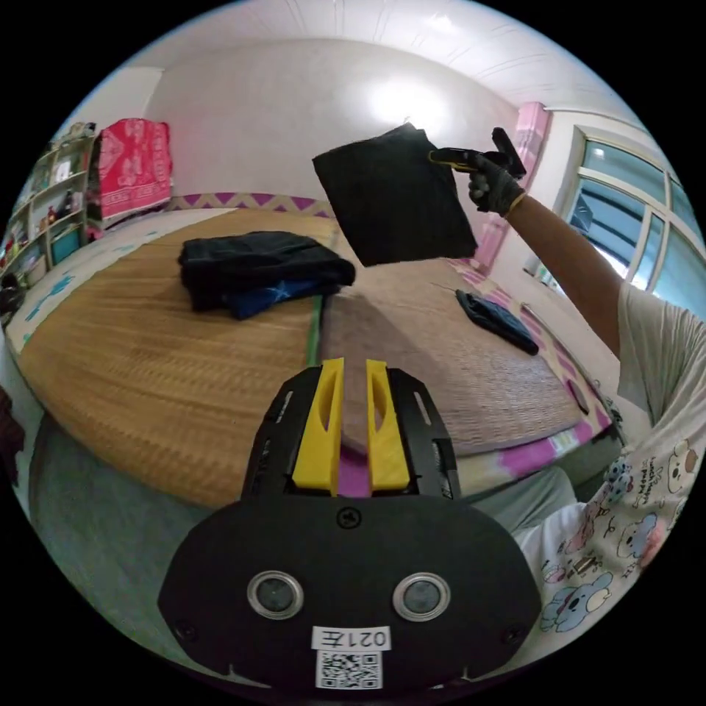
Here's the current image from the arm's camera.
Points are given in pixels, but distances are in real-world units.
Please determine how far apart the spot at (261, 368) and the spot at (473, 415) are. Around 428 millimetres.
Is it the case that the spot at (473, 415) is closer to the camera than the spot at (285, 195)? yes
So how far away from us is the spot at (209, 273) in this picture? That's 338 millimetres.
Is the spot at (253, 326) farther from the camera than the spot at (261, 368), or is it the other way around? The spot at (253, 326) is further away.
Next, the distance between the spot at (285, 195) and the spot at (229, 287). 2012 millimetres or so.
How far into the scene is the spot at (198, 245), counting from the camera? That's 380 millimetres.
